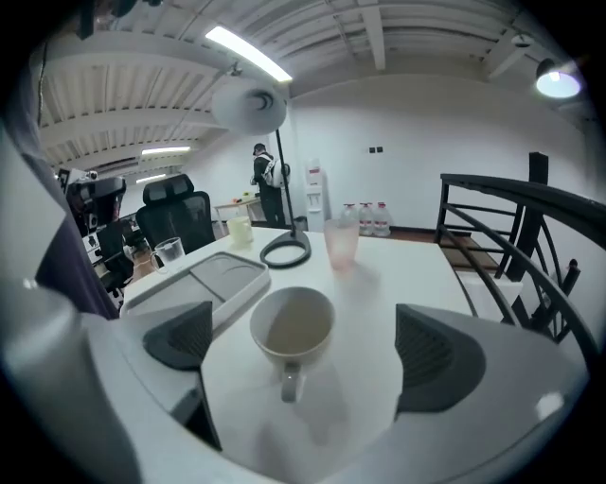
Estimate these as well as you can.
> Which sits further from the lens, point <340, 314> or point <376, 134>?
point <376, 134>
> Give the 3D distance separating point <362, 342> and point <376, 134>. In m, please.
2.53
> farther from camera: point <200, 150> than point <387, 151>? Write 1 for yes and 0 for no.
1
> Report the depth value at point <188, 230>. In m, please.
0.81
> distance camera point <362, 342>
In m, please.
0.15
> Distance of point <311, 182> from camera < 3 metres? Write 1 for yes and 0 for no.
1
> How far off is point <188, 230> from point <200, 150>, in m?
4.48
